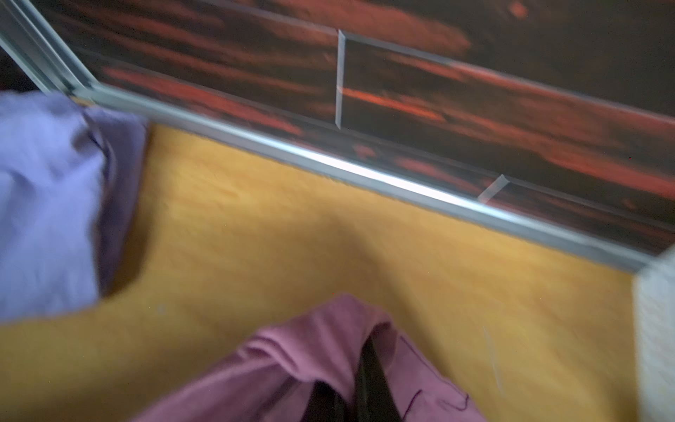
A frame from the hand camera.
camera to the spot at pixel (x=117, y=46) longer than camera to the spot at pixel (x=362, y=397)? Reply YES or NO.
YES
Does the spot at pixel (x=244, y=230) fall at a range of less than 17 inches from the camera? Reply YES or NO.
YES
How far do you reckon the spot at pixel (x=405, y=311) is from the spot at pixel (x=321, y=246)?
4.3 inches
